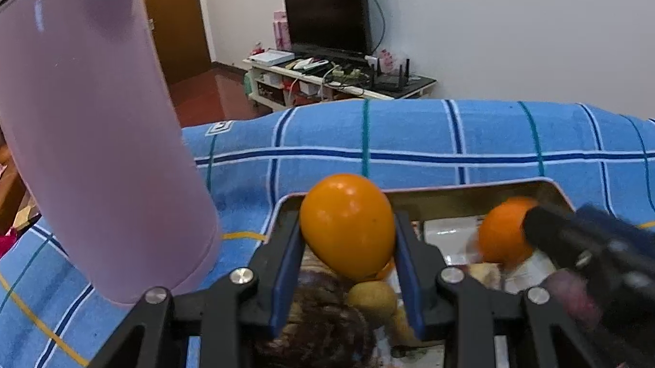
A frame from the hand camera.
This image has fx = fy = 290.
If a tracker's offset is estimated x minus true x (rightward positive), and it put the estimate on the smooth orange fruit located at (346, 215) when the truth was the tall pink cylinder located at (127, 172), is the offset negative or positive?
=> positive
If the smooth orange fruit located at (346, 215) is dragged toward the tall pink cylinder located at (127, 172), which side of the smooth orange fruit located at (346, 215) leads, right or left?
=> left
